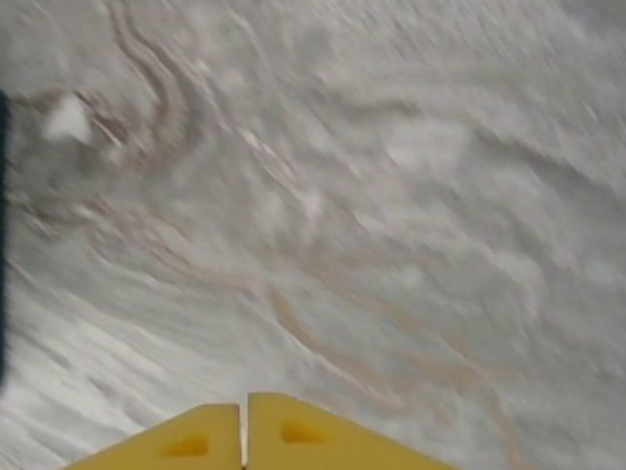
How far from the camera would you say pixel (270, 48) is?
0.25 m.
How far into the scene is pixel (413, 157), counting from the camera?
0.22 m.
From this vantage point, how far off is pixel (488, 397)?
0.20 m.
Distance, pixel (323, 276) to pixel (270, 48)?
0.08 m.
